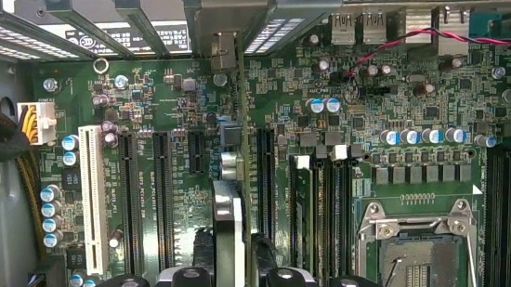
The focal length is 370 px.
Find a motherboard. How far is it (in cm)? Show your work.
Position in the image: (357, 170)
Endpoints: (54, 145), (486, 176)
Apparent size = √((486 - 54)² + (176 - 145)²) = 433 px
Actual size ≈ 26.6 cm
Depth = focal length × actual size / apparent size = 370 × 26.6 / 433 = 22.7 cm
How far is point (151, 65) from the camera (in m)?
0.216
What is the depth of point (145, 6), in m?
0.112
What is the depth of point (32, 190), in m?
0.213
